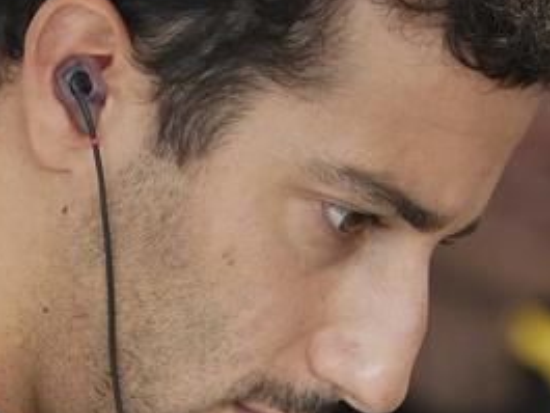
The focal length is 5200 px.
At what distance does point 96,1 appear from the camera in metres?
4.11

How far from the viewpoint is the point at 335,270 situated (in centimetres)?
419

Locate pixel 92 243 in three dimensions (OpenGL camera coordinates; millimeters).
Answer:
(-144, -30, -4115)

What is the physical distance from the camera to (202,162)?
408 cm

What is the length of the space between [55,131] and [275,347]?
9.9 inches

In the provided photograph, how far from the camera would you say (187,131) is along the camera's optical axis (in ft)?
13.4

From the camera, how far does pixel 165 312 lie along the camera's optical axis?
4.12 meters

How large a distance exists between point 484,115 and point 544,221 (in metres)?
4.41

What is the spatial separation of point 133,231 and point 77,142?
8 cm

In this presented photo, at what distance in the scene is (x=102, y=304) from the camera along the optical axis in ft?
13.6

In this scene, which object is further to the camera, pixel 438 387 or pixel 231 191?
pixel 438 387

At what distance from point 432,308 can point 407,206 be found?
4.20 metres

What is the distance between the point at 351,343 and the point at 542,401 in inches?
184

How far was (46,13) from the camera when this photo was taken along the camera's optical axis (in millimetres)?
4117

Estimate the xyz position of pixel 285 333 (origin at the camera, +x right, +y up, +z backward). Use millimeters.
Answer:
(8, -101, -4170)

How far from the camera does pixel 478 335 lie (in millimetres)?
8324

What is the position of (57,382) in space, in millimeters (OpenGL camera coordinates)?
(-174, -141, -4146)

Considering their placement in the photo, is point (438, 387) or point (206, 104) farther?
point (438, 387)

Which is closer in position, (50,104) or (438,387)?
(50,104)

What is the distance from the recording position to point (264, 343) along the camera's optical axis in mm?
4154

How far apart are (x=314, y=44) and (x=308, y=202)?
0.13 meters
